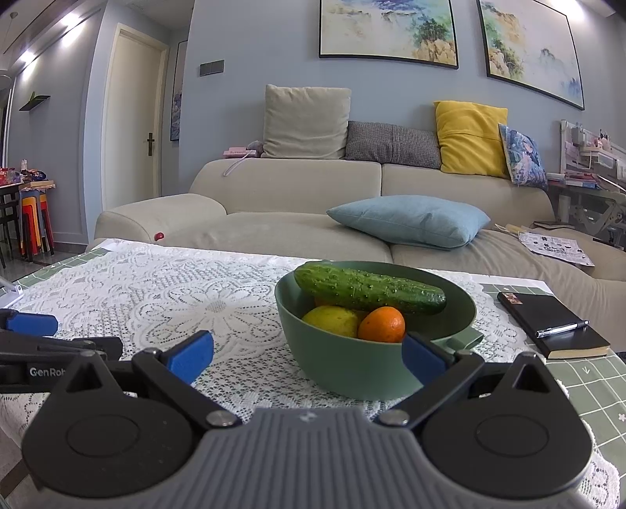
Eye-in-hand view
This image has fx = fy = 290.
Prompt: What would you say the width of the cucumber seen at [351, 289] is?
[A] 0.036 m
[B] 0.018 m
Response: A

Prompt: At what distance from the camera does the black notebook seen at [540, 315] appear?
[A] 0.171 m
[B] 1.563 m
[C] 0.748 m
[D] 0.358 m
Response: D

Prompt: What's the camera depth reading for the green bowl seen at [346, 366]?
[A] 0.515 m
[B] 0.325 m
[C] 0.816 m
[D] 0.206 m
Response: D

